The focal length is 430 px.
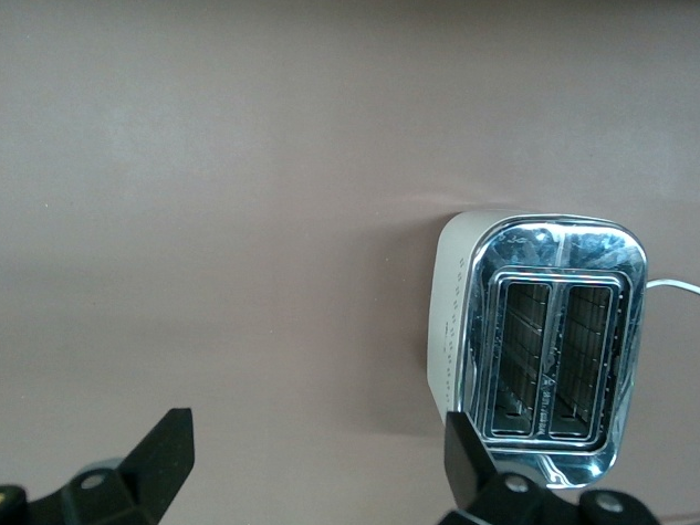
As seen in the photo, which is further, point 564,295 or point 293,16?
point 293,16

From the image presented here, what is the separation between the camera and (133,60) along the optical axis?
1.667 feet

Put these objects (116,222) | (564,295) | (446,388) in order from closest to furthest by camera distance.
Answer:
(564,295) < (446,388) < (116,222)

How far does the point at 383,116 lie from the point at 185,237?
287 mm

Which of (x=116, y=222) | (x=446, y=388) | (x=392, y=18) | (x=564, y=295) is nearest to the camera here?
(x=564, y=295)

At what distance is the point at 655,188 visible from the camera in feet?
1.722

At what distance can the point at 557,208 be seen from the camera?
0.530 meters

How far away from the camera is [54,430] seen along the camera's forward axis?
581 millimetres

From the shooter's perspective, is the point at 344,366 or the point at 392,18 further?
the point at 344,366

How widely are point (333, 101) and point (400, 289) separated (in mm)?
245

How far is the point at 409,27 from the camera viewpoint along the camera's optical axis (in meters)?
0.500

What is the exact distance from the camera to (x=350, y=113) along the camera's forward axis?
1.689ft

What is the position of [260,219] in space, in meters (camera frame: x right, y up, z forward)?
(-0.111, 0.054, 0.535)

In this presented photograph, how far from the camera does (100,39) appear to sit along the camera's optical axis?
50.5cm

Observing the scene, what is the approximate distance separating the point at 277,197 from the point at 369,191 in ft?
0.377

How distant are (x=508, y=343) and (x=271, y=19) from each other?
0.447 meters

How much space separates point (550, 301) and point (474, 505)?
0.985 ft

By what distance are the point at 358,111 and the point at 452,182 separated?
14.4cm

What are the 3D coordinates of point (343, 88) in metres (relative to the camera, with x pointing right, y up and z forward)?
(-0.008, 0.207, 0.511)

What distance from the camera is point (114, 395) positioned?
22.51 inches

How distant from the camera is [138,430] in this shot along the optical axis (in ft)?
1.901

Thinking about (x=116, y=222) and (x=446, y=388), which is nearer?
(x=446, y=388)

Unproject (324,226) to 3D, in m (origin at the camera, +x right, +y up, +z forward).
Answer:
(-0.032, 0.045, 0.535)
